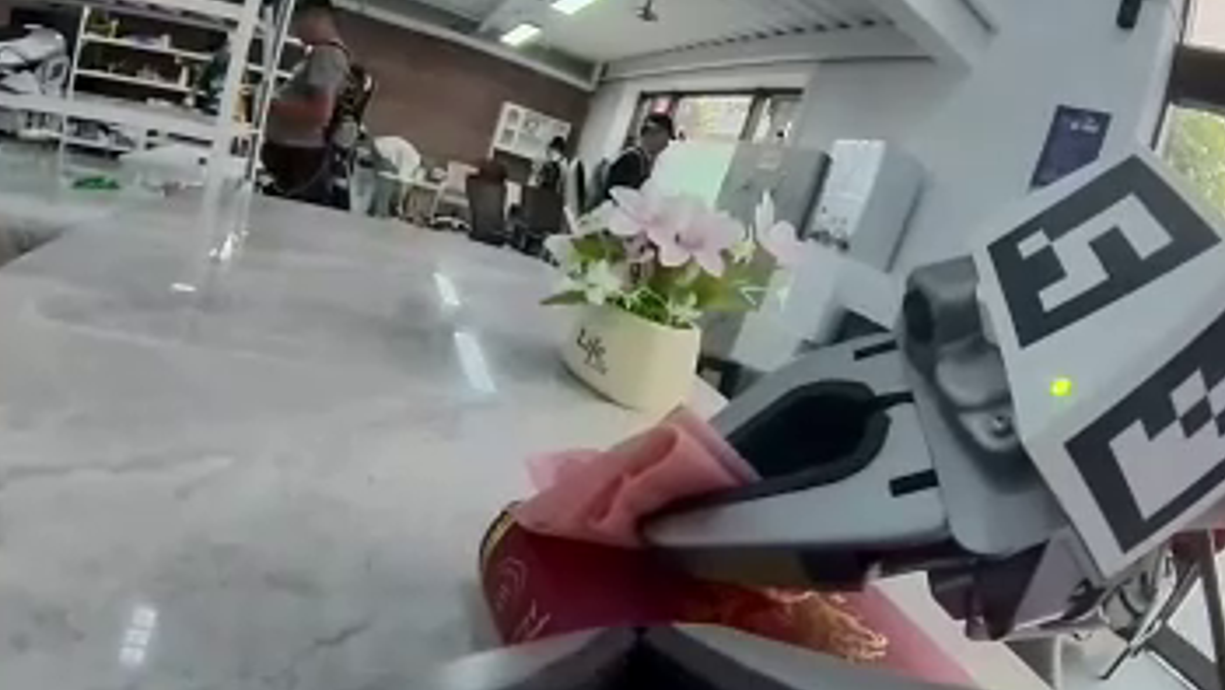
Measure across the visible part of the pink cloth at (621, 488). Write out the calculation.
Real span ≈ 8.0 cm
Opposite edges: (520, 522), (733, 451)
Span in the image = √((733 - 520)² + (522 - 451)²) = 225 px
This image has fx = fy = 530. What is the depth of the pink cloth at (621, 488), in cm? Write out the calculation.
Distance = focal length × real span / span in the image = 530 × 8.0 / 225 = 18.8 cm
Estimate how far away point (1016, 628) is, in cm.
12.2
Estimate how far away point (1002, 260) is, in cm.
13.0
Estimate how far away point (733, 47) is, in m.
4.144
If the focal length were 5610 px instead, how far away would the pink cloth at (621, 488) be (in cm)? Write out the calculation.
Distance = focal length × real span / span in the image = 5610 × 8.0 / 225 = 199.5 cm
